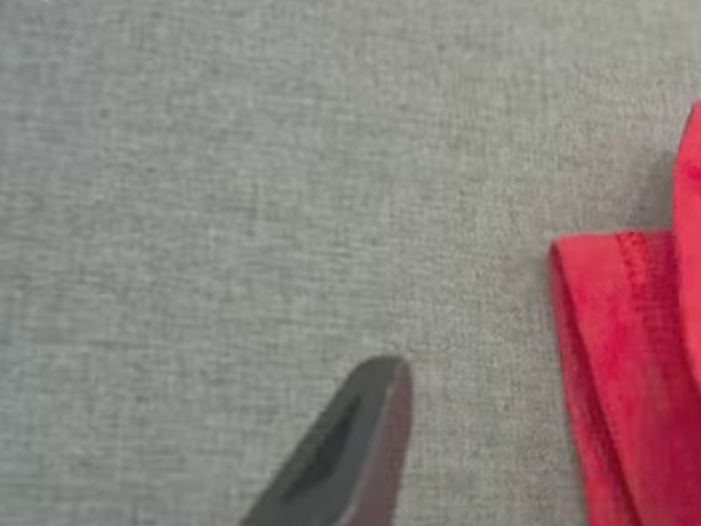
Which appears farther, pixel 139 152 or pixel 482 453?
pixel 139 152

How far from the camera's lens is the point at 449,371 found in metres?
0.17

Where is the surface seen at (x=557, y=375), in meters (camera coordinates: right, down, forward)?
(0.039, 0.021, 0.166)

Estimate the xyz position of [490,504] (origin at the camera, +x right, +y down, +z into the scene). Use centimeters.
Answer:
(2.4, 4.3, 15.4)

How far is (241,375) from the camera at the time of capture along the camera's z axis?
0.532ft

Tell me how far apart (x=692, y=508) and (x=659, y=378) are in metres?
0.03

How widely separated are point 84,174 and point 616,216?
10.3 cm

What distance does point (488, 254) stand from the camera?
0.18m

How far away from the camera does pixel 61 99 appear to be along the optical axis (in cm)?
18.6

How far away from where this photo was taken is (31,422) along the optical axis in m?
0.16

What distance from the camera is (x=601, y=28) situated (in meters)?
0.21

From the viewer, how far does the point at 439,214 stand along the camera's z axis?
0.18 metres

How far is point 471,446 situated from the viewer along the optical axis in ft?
0.52

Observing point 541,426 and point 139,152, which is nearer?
point 541,426

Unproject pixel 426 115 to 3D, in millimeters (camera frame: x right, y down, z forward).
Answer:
(17, -31, 192)

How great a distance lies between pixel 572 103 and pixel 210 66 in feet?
0.25

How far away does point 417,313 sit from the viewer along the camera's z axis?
0.17m

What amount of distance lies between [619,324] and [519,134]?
5.1 cm

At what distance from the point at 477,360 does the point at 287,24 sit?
8.5cm
